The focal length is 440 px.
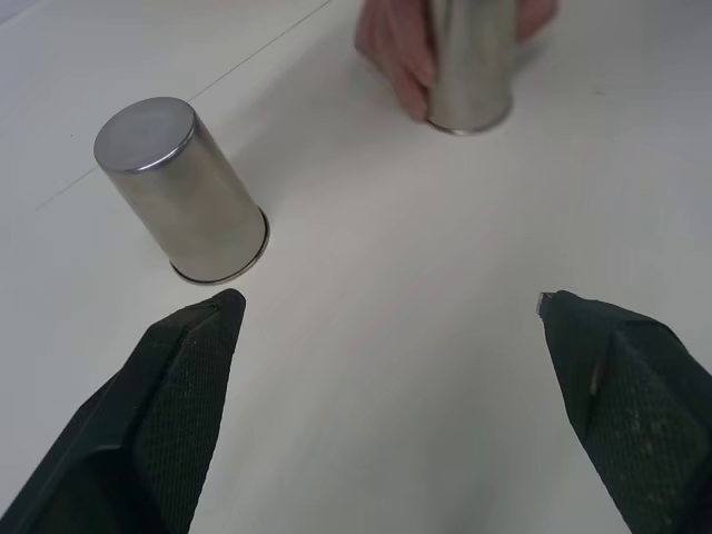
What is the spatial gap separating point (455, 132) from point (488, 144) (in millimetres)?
22

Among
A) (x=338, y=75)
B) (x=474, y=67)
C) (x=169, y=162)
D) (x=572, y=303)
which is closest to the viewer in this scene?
(x=572, y=303)

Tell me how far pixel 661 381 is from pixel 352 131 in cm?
24.9

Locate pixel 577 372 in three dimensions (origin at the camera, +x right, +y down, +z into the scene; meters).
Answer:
(0.042, 0.020, 0.082)

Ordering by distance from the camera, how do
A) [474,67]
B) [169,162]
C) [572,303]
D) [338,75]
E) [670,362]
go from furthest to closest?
1. [338,75]
2. [474,67]
3. [169,162]
4. [572,303]
5. [670,362]

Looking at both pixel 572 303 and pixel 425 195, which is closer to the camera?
pixel 572 303

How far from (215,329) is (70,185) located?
0.931 feet

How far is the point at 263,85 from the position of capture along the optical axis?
0.322 meters

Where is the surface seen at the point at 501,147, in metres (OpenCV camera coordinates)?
(0.085, -0.071, 0.256)

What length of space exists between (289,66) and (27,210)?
210mm

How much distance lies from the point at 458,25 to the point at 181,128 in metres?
0.151

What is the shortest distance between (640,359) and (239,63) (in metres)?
0.352

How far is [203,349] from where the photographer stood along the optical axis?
0.076 m

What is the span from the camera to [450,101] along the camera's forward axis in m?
0.262

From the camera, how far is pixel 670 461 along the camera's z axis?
0.060m

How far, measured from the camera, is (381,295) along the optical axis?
0.223 m

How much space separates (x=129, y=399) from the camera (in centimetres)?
6.0

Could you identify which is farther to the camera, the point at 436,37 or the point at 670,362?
the point at 436,37

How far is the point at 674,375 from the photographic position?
0.062m

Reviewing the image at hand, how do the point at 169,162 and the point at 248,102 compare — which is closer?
the point at 169,162

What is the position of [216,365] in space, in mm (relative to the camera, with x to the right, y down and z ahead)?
(-27, 18, 83)

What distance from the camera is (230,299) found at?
0.313ft

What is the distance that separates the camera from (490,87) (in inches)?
9.97
